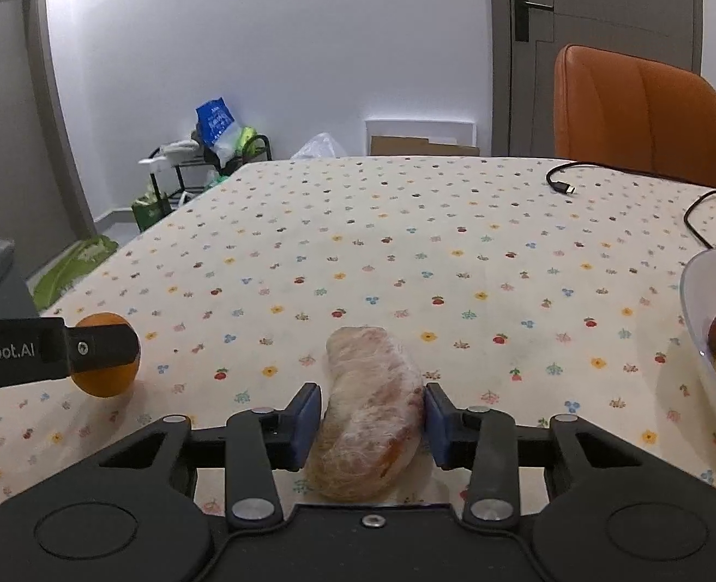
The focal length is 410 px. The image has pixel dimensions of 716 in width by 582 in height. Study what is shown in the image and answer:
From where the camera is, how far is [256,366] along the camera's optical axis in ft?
0.668

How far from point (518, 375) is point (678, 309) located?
130 mm

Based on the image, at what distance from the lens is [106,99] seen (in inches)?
75.57

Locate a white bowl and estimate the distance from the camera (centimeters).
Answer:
(701,317), 15.7 centimeters

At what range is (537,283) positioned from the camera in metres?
0.239

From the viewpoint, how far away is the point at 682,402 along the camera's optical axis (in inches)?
5.70

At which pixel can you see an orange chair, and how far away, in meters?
[646, 115], 0.500 meters

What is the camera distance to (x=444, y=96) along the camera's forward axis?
1496mm

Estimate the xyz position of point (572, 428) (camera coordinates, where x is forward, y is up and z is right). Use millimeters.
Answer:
(81, -32, 49)

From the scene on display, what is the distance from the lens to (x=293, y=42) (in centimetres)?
152.3

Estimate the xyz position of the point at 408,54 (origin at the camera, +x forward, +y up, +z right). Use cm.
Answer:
(143.8, 95.4, 19.6)

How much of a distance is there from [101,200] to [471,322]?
2843mm

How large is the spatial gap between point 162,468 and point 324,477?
75mm

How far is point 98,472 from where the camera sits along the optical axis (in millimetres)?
59

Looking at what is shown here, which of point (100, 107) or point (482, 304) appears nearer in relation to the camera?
point (482, 304)

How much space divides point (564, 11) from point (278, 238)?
1.554 meters

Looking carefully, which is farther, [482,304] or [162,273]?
[162,273]

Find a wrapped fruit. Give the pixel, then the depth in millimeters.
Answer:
(368, 388), 141 millimeters

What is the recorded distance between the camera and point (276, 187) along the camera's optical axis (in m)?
0.424

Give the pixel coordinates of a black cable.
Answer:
(564, 187)
